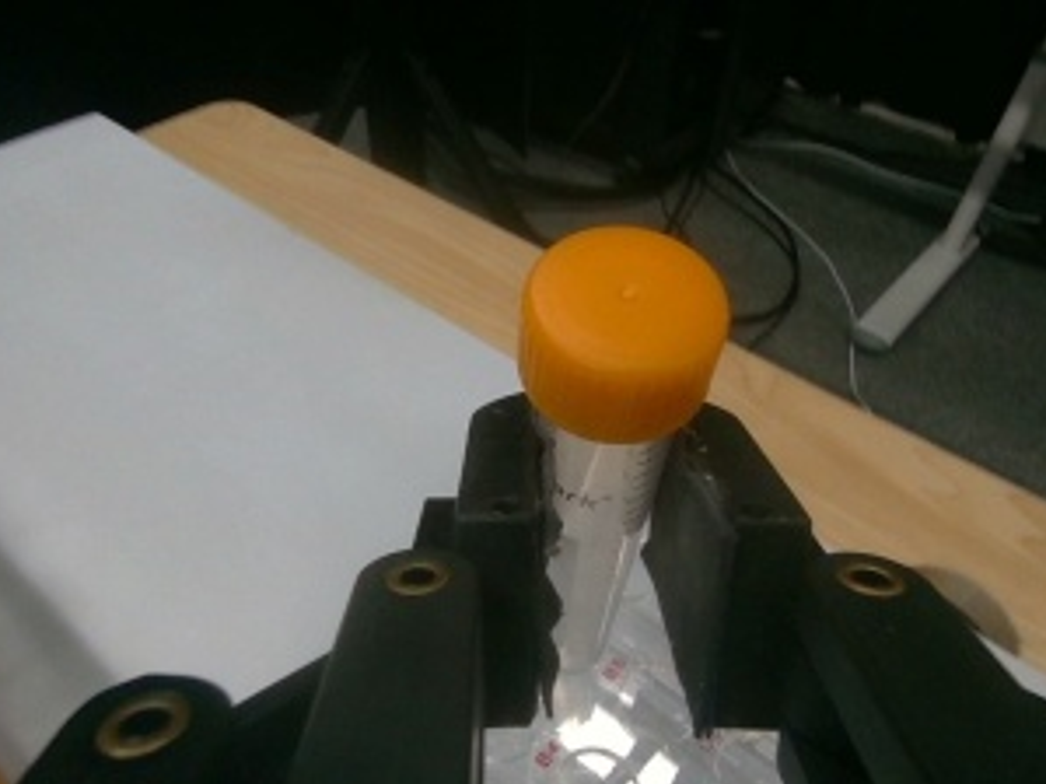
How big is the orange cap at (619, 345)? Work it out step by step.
Physical size ≈ 1.8 cm
Edges: (604, 438), (639, 227)
Size in pixels = sqrt((639 - 604)^2 + (438 - 227)^2) = 214 px
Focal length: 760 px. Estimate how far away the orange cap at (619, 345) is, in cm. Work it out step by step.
Depth = focal length * physical size / size in pixels = 760 * 1.8 / 214 = 6.4 cm
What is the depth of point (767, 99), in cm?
180.6
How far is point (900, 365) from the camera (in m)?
1.28
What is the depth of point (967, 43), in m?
1.68
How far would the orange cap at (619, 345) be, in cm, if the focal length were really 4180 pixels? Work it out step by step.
Depth = focal length * physical size / size in pixels = 4180 * 1.8 / 214 = 35.2 cm
